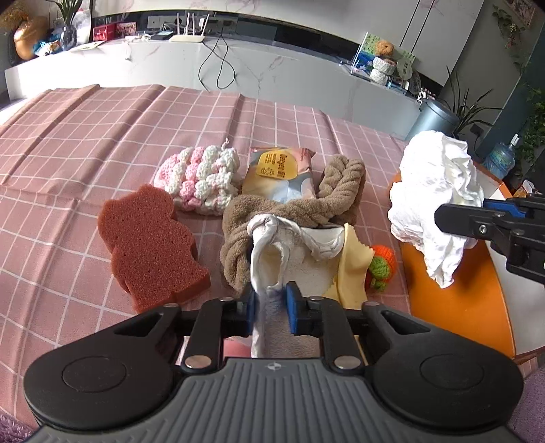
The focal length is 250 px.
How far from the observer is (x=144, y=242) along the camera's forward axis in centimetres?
18.6

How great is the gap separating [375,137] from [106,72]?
61.24 inches

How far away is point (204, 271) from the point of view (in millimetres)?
182

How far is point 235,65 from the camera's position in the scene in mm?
1167

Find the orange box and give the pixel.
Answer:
(453, 307)

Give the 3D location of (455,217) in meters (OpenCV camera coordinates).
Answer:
(0.102, -0.006, 0.117)

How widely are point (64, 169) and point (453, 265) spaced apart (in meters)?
0.42

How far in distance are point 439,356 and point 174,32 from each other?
1725 mm

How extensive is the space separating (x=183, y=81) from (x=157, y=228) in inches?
54.63

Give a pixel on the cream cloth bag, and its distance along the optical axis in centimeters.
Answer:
[273, 249], 15.5 centimeters

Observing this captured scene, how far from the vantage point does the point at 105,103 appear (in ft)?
1.19

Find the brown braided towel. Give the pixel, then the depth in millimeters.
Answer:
(293,211), 211 millimeters

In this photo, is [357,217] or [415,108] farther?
[415,108]

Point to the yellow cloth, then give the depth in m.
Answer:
(351,262), 0.195 m

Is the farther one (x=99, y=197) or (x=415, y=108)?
(x=415, y=108)

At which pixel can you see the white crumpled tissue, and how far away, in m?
(433,191), 0.136 m

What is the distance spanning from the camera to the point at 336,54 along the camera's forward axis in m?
1.33

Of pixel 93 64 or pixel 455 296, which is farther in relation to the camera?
pixel 93 64

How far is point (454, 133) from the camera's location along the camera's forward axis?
1407 millimetres

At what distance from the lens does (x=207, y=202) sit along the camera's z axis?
9.41 inches

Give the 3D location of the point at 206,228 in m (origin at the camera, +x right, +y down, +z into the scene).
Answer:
(-0.066, 0.000, 0.245)

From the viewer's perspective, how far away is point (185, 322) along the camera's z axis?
8.7cm
